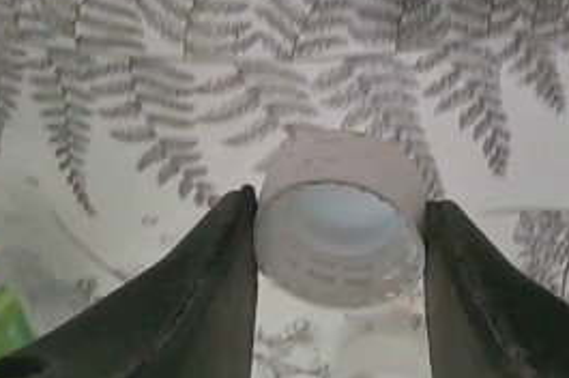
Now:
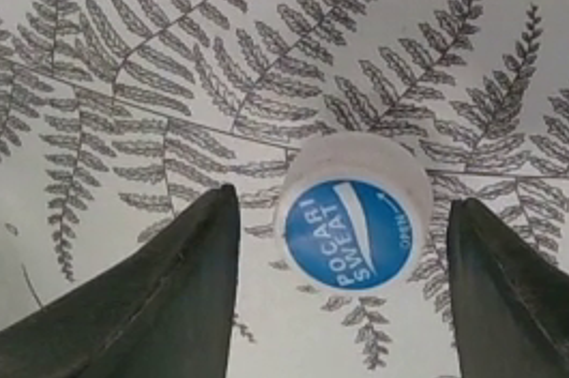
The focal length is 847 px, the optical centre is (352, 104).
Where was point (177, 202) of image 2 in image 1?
[158, 131]
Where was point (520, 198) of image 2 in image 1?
[454, 64]
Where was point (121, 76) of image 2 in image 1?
[78, 29]
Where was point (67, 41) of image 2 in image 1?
[25, 9]
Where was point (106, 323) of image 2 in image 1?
on the gripper
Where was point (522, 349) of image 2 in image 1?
on the gripper
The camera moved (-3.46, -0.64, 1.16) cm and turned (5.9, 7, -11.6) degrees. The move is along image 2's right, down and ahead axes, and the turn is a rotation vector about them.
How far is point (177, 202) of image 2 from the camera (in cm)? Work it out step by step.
Match in image 1: (158, 131)
Lens distortion: small
With the camera's turn undone = (158, 131) rotated by (-5.9, -7, 11.6) degrees = (34, 169)
Shift in x = 34 - 177 = -143 px
Pixels from centre = 34 - 352 = -318 px
Depth = (focal length * move right - pixels from centre * move ahead) / shift = (847 * (-3.46) - (-318) * 1.16) / (-143) = (-2930.62 - (-368.88)) / (-143) = -2561.74 / (-143) = 17.9 cm
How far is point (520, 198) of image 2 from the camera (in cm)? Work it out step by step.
Match in image 1: (454, 64)
Lens distortion: small
With the camera's turn undone = (454, 64) rotated by (-5.9, -7, 11.6) degrees = (348, 162)
Shift in x = 348 - 520 = -172 px
Pixels from centre = 348 - 352 = -4 px
Depth = (focal length * move right - pixels from centre * move ahead) / shift = (847 * (-3.46) - (-4) * 1.16) / (-172) = (-2930.62 - (-4.64)) / (-172) = -2925.98 / (-172) = 17.0 cm
